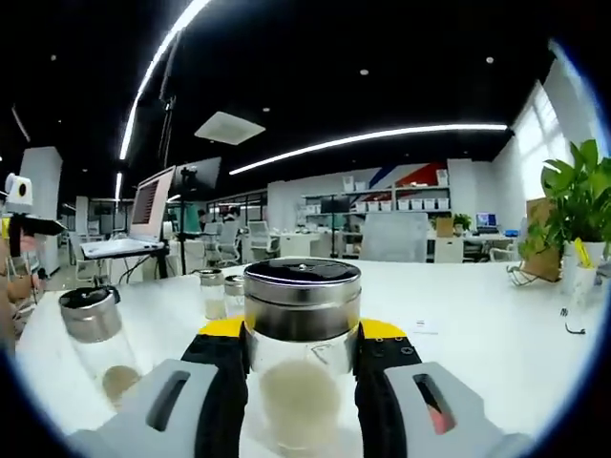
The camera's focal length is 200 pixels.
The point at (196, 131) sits 284 cm from the camera.
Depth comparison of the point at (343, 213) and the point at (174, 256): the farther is the point at (343, 213).
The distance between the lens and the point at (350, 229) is 534 cm.
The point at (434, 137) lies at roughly 345 cm from the camera.
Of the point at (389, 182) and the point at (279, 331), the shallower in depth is the point at (279, 331).
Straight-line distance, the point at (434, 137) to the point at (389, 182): 174 cm.
